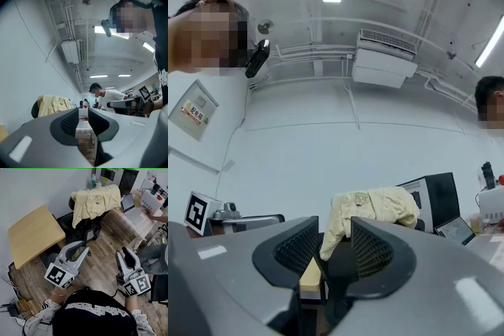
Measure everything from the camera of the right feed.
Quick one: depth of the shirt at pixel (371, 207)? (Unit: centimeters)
34.6 centimeters.
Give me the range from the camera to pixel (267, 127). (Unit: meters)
1.320 meters.
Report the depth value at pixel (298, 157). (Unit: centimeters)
121.7 centimeters.
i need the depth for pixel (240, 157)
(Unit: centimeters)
117.4 centimeters.
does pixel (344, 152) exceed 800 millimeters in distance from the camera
Yes.
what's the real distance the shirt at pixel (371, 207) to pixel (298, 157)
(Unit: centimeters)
105.2 centimeters.
